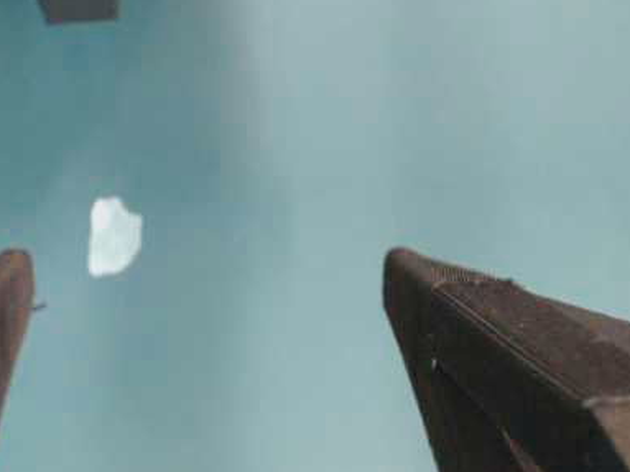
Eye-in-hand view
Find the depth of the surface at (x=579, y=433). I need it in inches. ~4.0 inches
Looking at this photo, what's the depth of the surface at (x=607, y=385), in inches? ~4.1 inches
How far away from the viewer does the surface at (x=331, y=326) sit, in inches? ~10.0 inches
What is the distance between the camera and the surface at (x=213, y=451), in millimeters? ~247 millimeters
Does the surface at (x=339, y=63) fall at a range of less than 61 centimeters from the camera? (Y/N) Y
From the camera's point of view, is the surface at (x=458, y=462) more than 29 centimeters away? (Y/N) N
